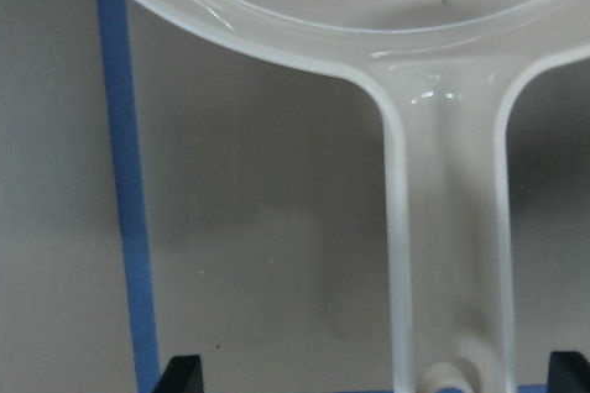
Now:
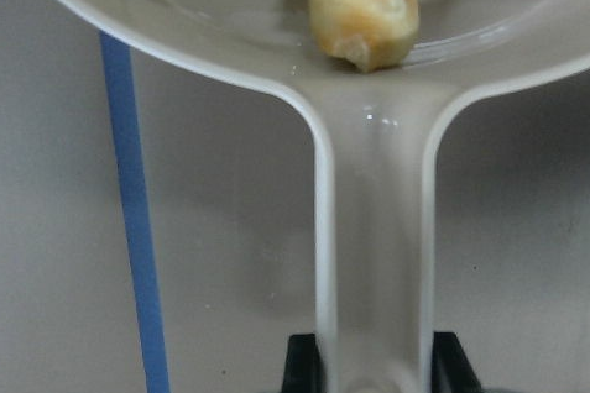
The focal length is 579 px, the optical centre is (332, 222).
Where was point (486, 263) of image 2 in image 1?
hidden
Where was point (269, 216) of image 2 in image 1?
[269, 172]
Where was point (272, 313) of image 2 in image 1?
[271, 280]
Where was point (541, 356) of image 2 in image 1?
[559, 332]
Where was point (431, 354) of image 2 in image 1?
on the gripper
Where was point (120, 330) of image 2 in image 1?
[107, 298]
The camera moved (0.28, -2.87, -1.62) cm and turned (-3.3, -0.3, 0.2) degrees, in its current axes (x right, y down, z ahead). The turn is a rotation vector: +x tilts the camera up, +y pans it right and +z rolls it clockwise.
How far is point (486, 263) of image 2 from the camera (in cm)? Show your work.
Match in image 1: hidden, so can't triangulate
Depth ≈ 24.3 cm
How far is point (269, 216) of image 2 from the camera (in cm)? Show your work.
Match in image 1: (269, 172)
Lens distortion: small
With the camera's turn undone = (269, 172) rotated by (3.3, 0.3, -0.2) degrees = (271, 138)
Parallax in y = 138 - 216 = -78 px
Pixels from centre = 138 - 222 = -84 px
Depth = (focal length · move down - pixels from centre · move ahead) / parallax = (579 · (-2.87) - (-84) · (-1.62)) / (-78) = (-1661.73 - 136.08) / (-78) = -1797.81 / (-78) = 23.0 cm
